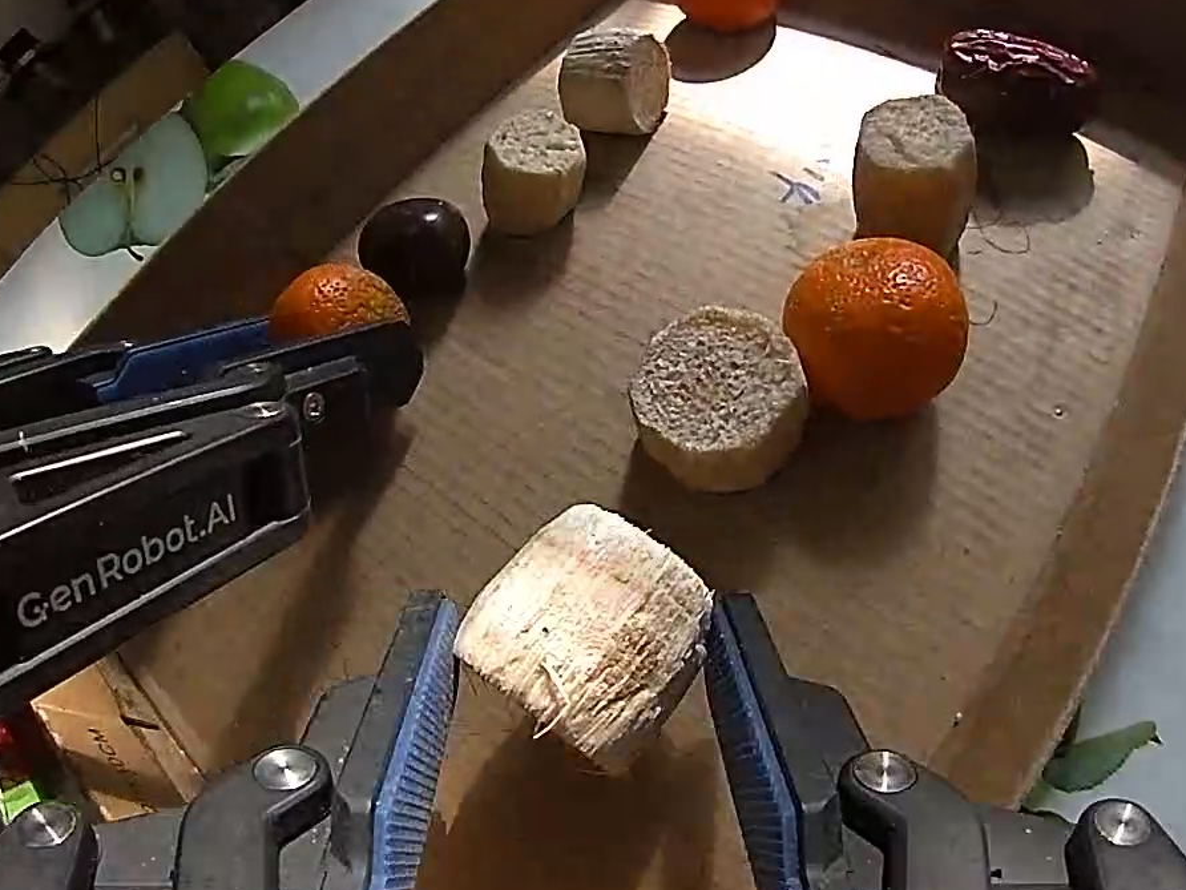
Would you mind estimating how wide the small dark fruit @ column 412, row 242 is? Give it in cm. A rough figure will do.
3

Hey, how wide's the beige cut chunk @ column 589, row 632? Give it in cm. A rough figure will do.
3

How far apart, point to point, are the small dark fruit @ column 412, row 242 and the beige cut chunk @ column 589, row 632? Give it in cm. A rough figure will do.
11

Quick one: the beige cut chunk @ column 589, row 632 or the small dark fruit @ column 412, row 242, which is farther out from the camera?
small dark fruit

